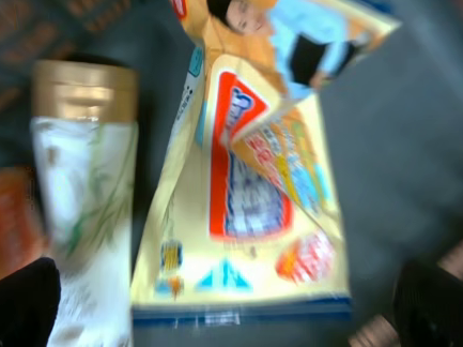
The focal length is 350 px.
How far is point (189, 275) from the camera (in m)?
0.190
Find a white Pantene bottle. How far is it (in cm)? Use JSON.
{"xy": [85, 127], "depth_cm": 15.5}
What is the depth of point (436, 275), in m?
0.080
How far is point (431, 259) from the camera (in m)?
0.218
